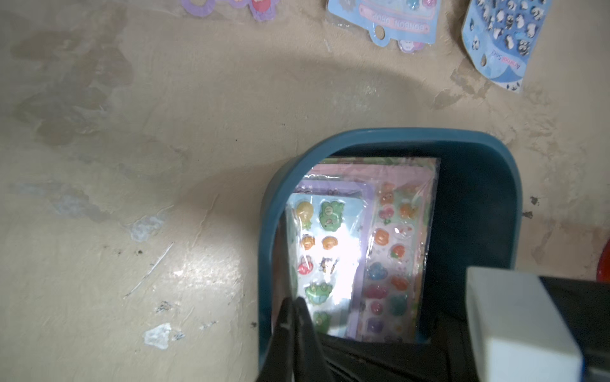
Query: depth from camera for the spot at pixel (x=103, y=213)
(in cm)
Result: 12.2 cm from the camera.
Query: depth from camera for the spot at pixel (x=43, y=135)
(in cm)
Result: 10.9 cm from the camera.
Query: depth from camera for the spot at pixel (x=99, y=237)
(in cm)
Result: 12.3 cm from the camera.
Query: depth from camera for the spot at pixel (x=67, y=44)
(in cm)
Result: 10.7 cm from the camera.
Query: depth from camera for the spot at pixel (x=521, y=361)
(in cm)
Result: 7.5 cm from the camera.
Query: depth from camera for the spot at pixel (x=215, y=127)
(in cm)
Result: 13.3 cm from the camera.
